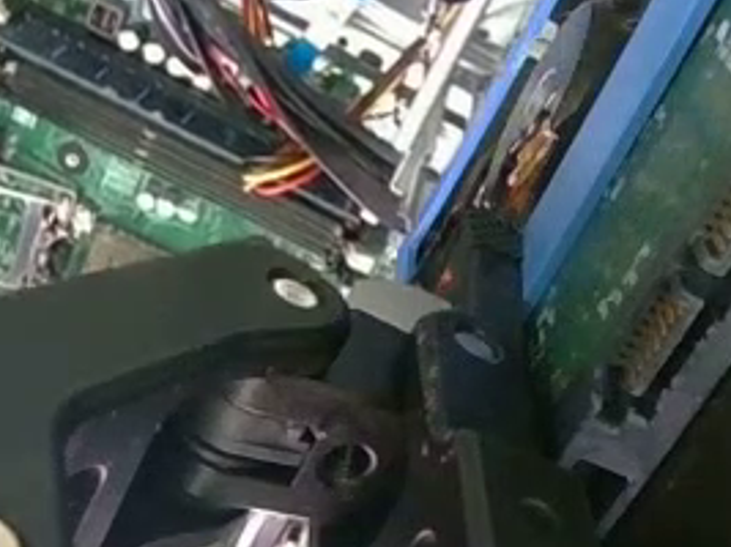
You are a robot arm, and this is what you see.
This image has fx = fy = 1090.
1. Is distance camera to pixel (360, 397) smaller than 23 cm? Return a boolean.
true
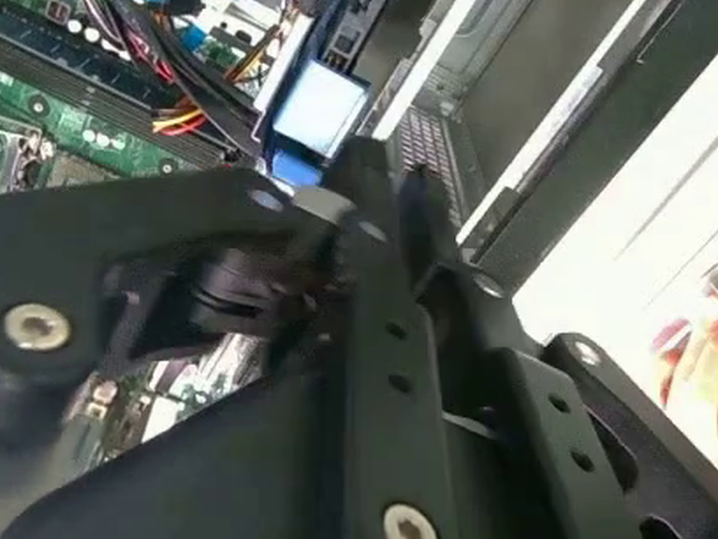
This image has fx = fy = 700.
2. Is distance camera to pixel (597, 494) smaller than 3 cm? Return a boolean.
false
